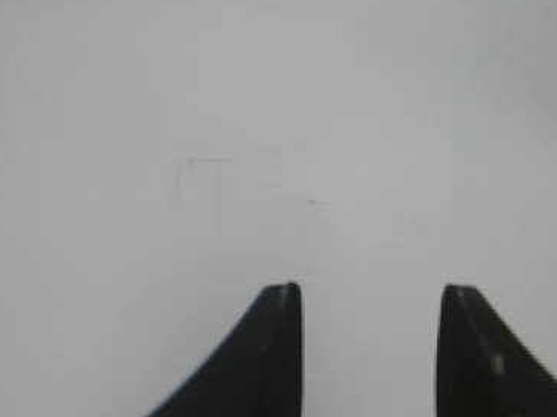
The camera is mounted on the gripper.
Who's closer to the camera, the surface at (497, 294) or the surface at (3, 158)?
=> surface at (497, 294)
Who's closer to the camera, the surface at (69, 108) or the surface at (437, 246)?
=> surface at (437, 246)
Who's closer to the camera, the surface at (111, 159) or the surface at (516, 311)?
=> surface at (516, 311)
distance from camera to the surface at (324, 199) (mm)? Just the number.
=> 376
